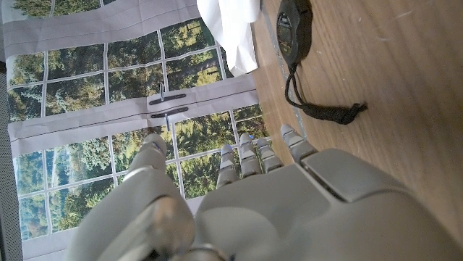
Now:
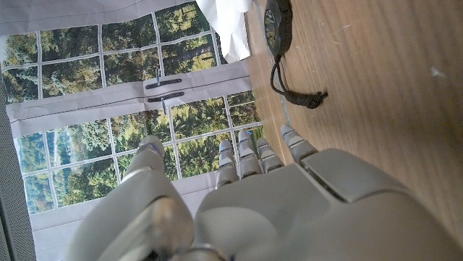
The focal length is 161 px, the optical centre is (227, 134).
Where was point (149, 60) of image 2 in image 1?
[153, 76]
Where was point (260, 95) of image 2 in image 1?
[268, 109]
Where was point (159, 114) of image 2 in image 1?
[162, 131]
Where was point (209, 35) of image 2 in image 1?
[214, 50]
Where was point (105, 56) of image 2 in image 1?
[109, 73]
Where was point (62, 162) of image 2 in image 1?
[60, 183]
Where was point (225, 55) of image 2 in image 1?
[231, 68]
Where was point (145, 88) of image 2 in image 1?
[149, 103]
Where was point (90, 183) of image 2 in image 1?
[88, 205]
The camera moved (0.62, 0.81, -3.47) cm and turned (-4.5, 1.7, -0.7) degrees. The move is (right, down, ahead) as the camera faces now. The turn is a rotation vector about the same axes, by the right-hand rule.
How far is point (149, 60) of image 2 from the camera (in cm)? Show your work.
Match in image 1: (153, 76)
Lens distortion: small, but non-square pixels can throw off triangulation
Estimated depth ≈ 57.2 cm
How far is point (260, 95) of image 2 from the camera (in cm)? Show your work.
Match in image 1: (268, 109)
Lens distortion: small
Without the rotation = (268, 109) rotated by (4.5, -1.7, 0.7) degrees = (264, 97)
Disparity in x = 264 − 260 = 4 px, too small to triangulate
Estimated depth ≈ 47.3 cm
